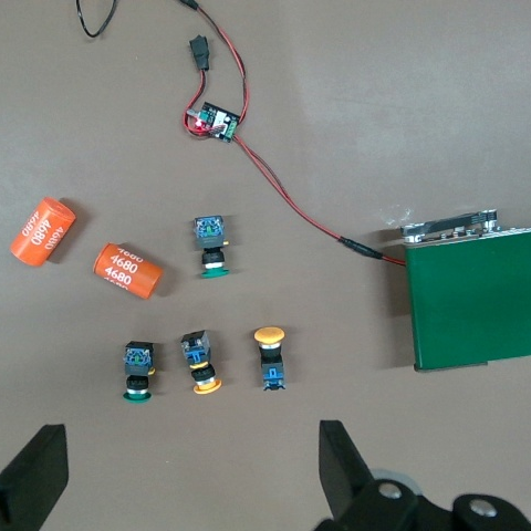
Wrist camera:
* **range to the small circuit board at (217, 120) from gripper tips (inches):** 17.7
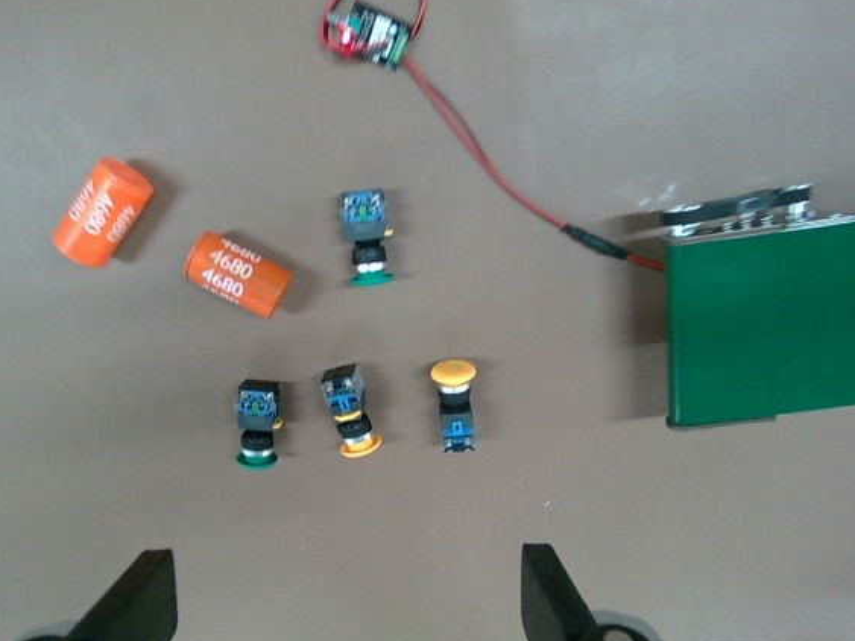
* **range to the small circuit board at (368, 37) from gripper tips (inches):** 16.3
